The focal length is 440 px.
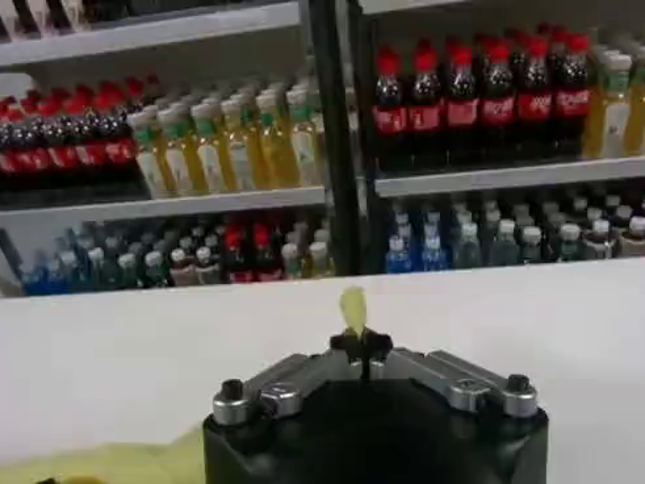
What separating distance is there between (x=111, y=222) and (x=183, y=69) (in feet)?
1.630

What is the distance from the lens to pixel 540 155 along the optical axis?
2.858ft

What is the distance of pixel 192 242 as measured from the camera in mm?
1163

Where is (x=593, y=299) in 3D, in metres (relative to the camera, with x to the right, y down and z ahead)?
(0.243, 0.051, 0.372)

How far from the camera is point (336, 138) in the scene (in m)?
0.811

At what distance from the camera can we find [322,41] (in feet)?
2.457

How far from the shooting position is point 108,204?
3.406ft

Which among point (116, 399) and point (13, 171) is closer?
point (116, 399)

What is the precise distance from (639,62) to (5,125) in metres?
1.347

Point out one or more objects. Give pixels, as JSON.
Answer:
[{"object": "cloth", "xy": [355, 311]}]

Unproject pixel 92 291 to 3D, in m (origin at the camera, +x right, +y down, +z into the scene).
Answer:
(-0.576, 0.124, 1.126)

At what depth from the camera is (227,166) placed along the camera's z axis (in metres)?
0.992

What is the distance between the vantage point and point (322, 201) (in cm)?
95.1

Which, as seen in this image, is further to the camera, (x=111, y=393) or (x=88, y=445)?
(x=111, y=393)

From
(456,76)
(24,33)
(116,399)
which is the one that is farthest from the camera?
(24,33)

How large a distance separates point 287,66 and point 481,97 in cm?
53.6

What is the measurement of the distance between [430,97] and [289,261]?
48.2 cm

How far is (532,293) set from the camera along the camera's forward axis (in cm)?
39.2
